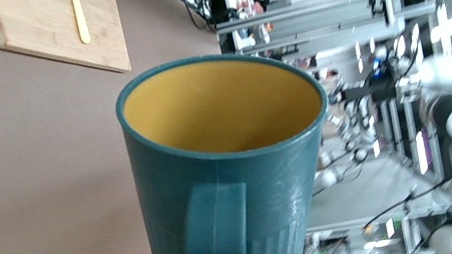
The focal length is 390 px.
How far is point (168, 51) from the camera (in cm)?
110.0
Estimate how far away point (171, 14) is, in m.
1.19
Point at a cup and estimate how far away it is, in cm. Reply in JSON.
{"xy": [221, 130], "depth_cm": 18.6}
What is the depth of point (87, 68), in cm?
66.6
